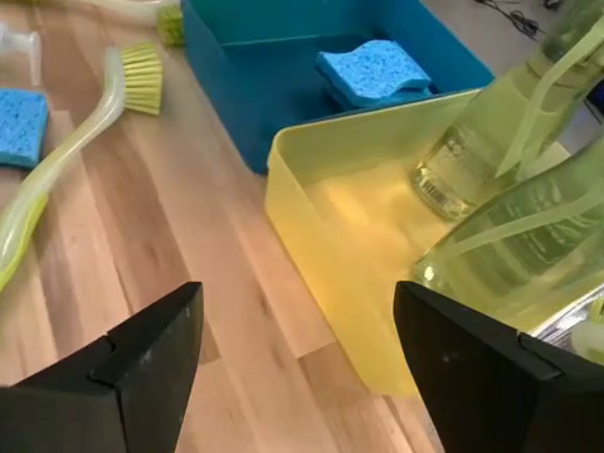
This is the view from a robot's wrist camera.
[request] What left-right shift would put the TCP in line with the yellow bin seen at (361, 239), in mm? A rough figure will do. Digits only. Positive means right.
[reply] 66
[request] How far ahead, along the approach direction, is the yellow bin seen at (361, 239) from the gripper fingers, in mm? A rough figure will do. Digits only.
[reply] 209
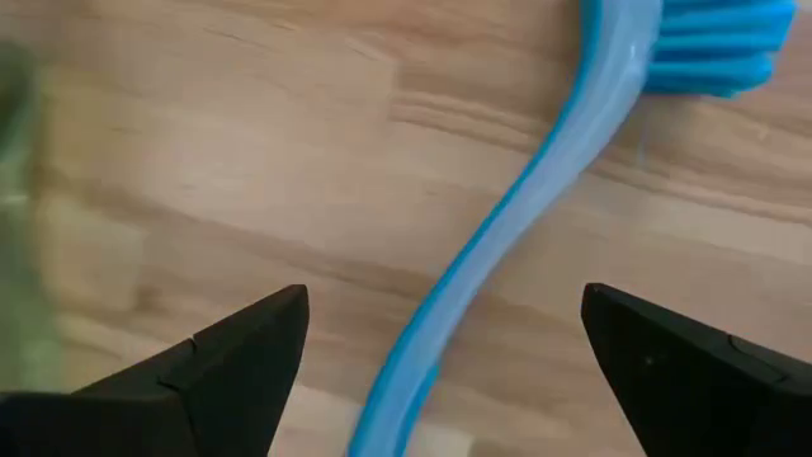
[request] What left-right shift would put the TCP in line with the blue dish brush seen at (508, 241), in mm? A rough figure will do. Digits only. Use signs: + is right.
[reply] 20
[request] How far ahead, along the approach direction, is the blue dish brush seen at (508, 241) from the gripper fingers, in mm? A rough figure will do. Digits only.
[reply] 26
